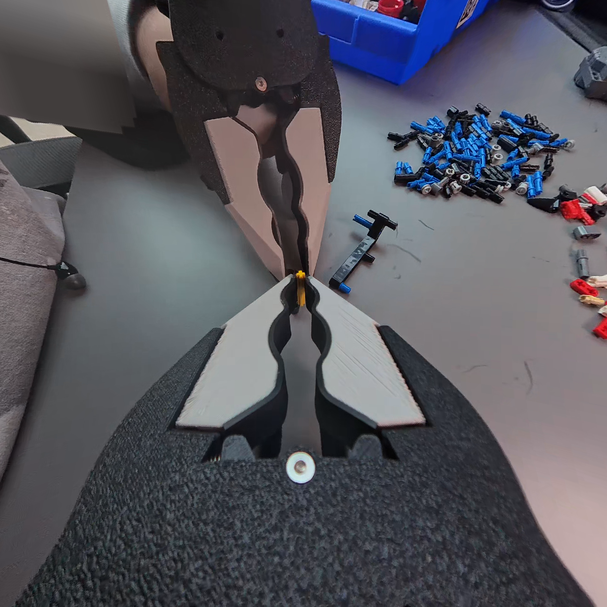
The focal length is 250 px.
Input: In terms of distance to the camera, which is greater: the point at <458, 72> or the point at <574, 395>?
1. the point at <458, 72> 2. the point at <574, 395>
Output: 1
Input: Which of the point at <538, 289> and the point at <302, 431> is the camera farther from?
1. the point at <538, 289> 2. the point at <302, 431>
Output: 1
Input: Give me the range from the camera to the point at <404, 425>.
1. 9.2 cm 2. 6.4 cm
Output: 2
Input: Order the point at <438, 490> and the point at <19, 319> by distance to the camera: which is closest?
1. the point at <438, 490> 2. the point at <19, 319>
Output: 1
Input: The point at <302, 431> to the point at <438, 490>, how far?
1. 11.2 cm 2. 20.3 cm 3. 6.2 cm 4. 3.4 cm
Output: 1
